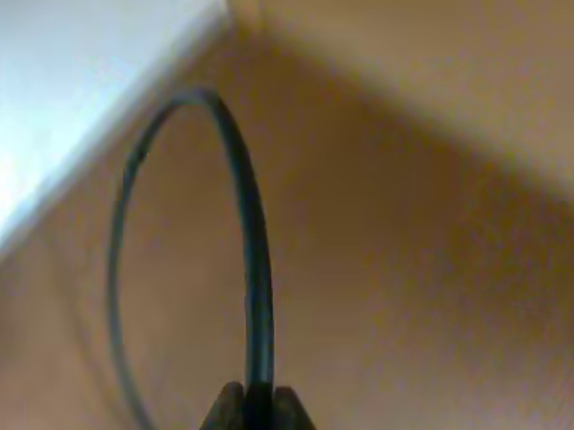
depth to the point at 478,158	33.5 centimeters
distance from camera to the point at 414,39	34.1 centimeters
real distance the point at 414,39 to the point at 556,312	19.8 centimeters
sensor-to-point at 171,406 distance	28.5 centimeters
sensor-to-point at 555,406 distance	27.8 centimeters
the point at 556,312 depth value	29.6 centimeters
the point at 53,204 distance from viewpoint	33.7 centimeters
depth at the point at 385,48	36.0 centimeters
